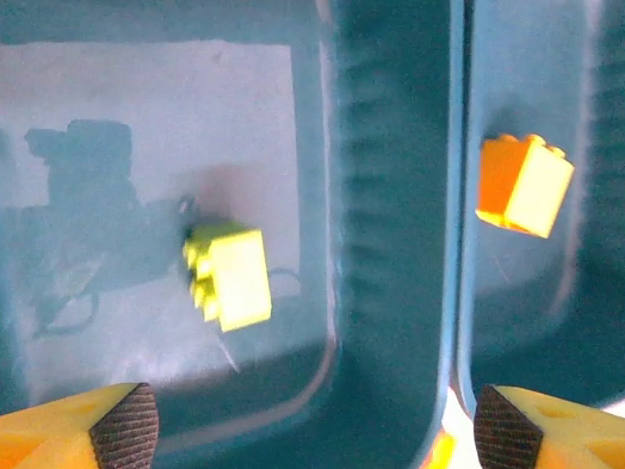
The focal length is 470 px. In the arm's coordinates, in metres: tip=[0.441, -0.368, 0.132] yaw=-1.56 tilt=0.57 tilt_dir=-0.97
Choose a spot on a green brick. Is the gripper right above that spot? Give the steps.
Green brick: at (228, 275)
Spot straight below the gripper: (203, 296)
Error right in the picture ≈ 0.007 m
Error up in the picture ≈ 0.009 m
Picture right, in the arm's axes = (cos(yaw), sin(yaw)) = (cos(-1.56), sin(-1.56)) = (0.011, -1.000)
Picture up, in the arm's axes = (-sin(yaw), cos(yaw)) = (1.000, 0.011)
Move = error right · picture right + error up · picture up = 0.007 · (0.011, -1.000) + 0.009 · (1.000, 0.011) = (0.009, -0.007) m
Target = tip + move = (0.441, -0.368) + (0.009, -0.007) = (0.450, -0.375) m
Length of the move = √(0.009² + (-0.007)²) = 0.011 m
Lined up (within 0.02 m)? 0.011 < 0.02, so yes
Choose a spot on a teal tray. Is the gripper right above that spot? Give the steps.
Teal tray: at (385, 130)
Spot straight below the gripper: (203, 296)
Error right in the picture ≈ 0.072 m
Error up in the picture ≈ 0.060 m
Picture right, in the arm's axes = (cos(yaw), sin(yaw)) = (cos(-1.56), sin(-1.56)) = (0.011, -1.000)
Picture up, in the arm's axes = (-sin(yaw), cos(yaw)) = (1.000, 0.011)
Move = error right · picture right + error up · picture up = 0.072 · (0.011, -1.000) + 0.060 · (1.000, 0.011) = (0.061, -0.071) m
Target = tip + move = (0.441, -0.368) + (0.061, -0.071) = (0.502, -0.439) m
Length of the move = √(0.061² + (-0.071)²) = 0.094 m
Lined up (within 0.02 m)? 0.094 ≥ 0.02, so no
